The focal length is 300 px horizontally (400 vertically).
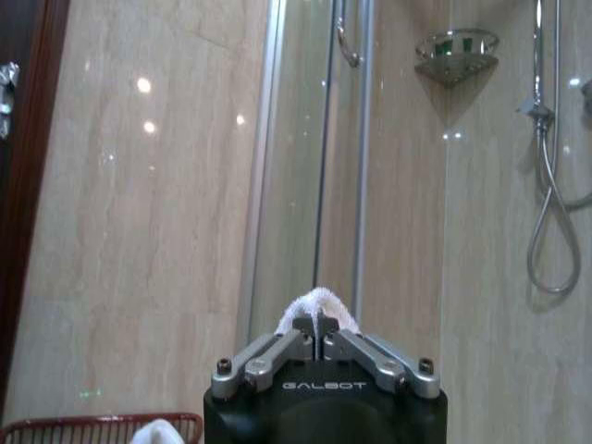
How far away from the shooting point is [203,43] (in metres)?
0.898

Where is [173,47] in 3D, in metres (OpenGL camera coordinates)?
(-0.369, 0.388, -0.859)

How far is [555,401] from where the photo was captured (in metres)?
0.891

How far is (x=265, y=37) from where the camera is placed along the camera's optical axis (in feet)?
3.229

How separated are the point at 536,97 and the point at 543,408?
736mm

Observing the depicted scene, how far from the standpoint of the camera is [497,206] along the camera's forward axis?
3.644 feet

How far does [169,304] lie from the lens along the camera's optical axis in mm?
810

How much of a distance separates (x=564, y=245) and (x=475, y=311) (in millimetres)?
317

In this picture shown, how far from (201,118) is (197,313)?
1.376ft

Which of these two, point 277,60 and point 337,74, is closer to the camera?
point 337,74

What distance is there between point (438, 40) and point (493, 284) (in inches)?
30.71

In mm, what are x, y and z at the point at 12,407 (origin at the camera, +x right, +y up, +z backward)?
(-644, -299, -666)

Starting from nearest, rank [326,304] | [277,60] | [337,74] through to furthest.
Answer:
1. [326,304]
2. [337,74]
3. [277,60]

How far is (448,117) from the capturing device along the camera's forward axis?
4.402 feet

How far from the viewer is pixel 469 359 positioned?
111.5 centimetres

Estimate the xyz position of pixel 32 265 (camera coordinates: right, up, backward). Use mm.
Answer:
(-626, -65, -692)

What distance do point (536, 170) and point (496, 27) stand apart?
0.491 metres

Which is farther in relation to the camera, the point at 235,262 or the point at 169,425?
the point at 235,262

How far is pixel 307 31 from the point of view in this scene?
1.041 m

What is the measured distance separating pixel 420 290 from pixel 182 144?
0.969 metres

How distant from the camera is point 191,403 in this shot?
0.817m

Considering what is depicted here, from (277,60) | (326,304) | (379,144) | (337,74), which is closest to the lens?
(326,304)

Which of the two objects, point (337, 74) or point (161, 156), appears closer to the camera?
point (337, 74)
